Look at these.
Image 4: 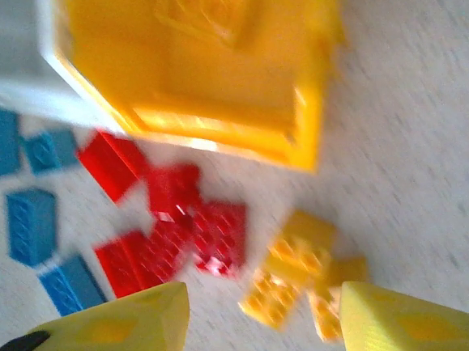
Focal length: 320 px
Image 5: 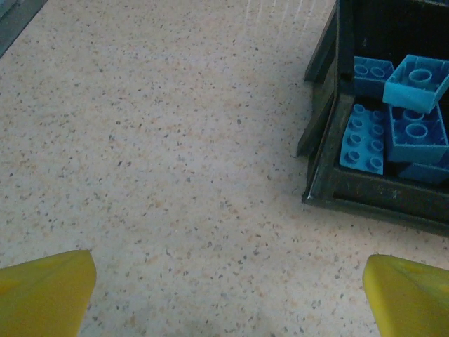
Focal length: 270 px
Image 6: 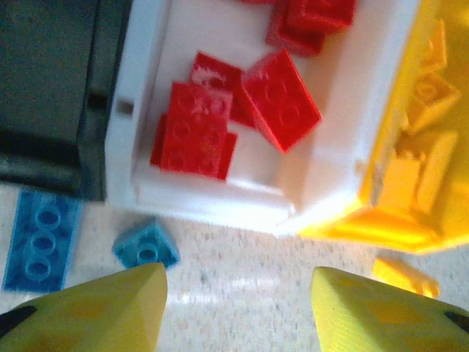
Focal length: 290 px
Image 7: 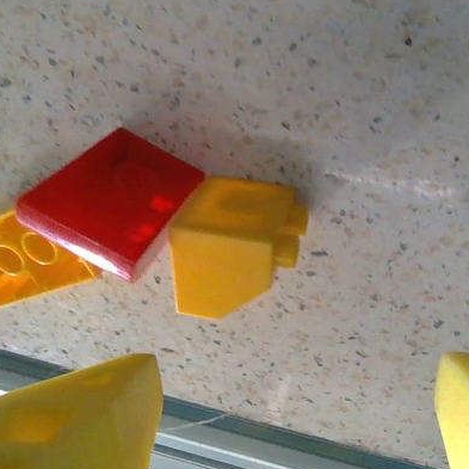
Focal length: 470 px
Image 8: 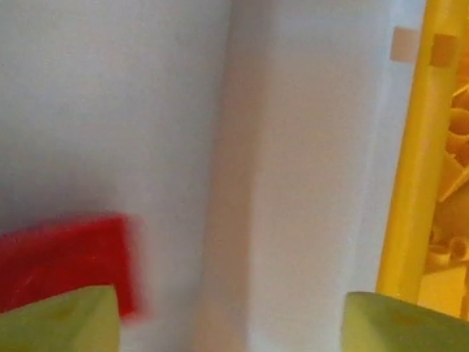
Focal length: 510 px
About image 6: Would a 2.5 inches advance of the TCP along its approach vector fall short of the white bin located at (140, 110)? No
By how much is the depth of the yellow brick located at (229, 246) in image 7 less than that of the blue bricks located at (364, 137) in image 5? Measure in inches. 3 inches
